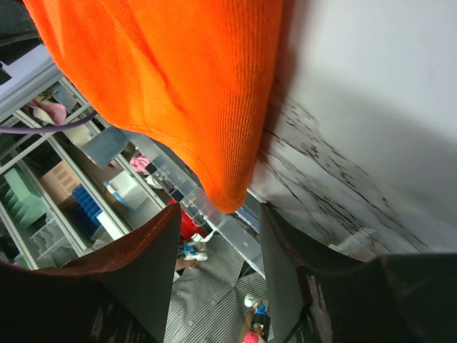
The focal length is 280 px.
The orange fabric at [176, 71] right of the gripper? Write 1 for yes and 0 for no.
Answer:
0
